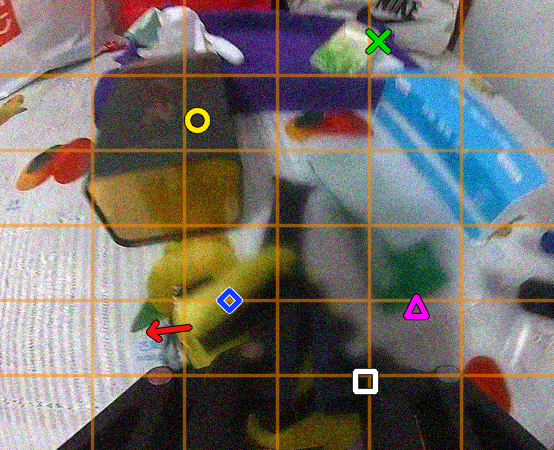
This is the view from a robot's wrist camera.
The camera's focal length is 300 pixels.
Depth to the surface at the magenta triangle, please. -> Approx. 6 inches
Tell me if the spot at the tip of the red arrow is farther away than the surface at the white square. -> Yes
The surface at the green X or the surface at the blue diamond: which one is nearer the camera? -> The surface at the blue diamond
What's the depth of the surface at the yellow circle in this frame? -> Approx. 5 inches
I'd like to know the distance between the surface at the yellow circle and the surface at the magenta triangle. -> Approx. 6 inches
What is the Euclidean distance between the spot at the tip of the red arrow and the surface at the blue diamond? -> Approx. 2 inches
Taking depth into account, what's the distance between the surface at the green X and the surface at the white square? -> Approx. 12 inches
